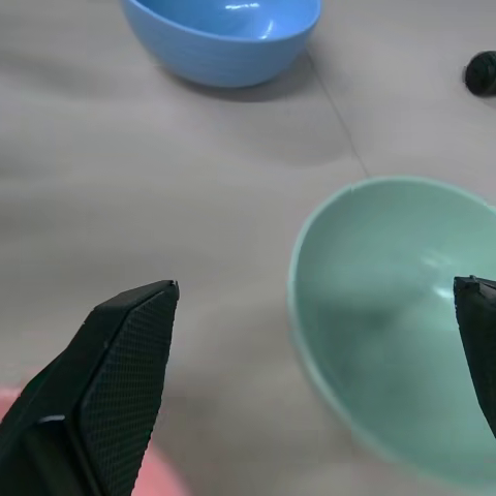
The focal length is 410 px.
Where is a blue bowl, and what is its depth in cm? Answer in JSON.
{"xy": [221, 43], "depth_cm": 23.2}
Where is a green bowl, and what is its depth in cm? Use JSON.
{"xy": [380, 253], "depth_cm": 22.1}
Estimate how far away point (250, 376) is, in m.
0.177
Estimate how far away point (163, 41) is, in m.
0.235
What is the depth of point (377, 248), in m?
0.220
